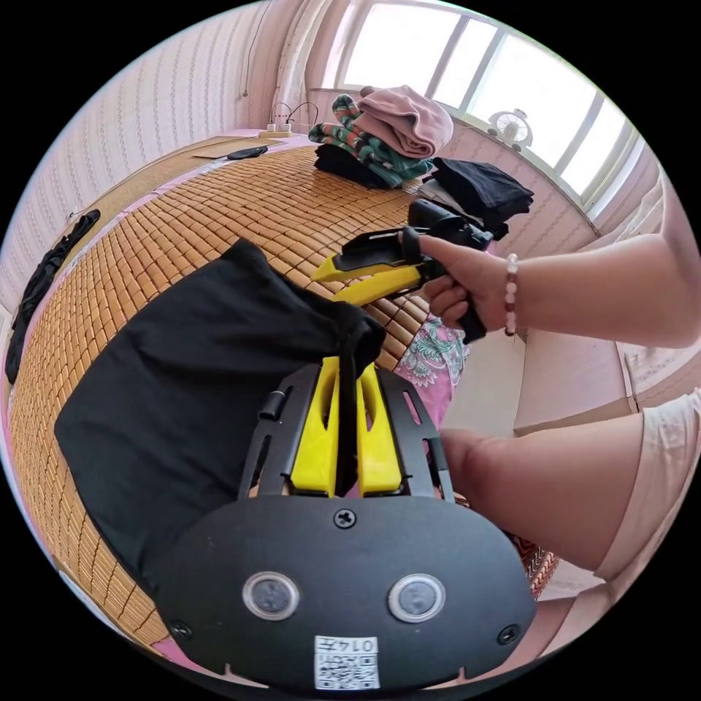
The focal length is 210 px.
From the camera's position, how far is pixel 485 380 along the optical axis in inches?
43.10

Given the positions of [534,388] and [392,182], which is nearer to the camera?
[392,182]

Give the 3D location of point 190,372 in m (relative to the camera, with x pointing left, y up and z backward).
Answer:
(0.203, -0.018, -0.210)

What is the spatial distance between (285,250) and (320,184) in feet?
1.183

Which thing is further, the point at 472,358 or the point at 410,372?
the point at 472,358

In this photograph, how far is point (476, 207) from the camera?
46.0 centimetres

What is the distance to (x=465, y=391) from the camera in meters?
1.037

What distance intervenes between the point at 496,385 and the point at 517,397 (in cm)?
22.3

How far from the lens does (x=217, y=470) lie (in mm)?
181

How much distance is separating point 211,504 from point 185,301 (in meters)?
0.274

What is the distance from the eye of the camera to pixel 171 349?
211 millimetres

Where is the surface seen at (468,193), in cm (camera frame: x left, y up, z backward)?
(-35.5, 50.2, -44.8)

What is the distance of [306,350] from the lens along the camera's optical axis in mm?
245

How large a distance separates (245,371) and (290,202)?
44.5cm

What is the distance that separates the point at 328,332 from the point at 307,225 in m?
0.284

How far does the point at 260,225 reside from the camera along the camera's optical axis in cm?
35.7

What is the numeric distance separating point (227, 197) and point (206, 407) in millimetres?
553

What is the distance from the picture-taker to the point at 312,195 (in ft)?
1.461

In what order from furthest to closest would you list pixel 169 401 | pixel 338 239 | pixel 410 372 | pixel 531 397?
pixel 531 397 → pixel 338 239 → pixel 410 372 → pixel 169 401

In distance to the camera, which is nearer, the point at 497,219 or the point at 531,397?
the point at 497,219

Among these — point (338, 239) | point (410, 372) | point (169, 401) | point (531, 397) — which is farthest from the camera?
point (531, 397)

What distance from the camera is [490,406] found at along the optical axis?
103.2 cm

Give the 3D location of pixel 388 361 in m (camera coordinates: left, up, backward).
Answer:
(-0.051, -0.004, -0.283)
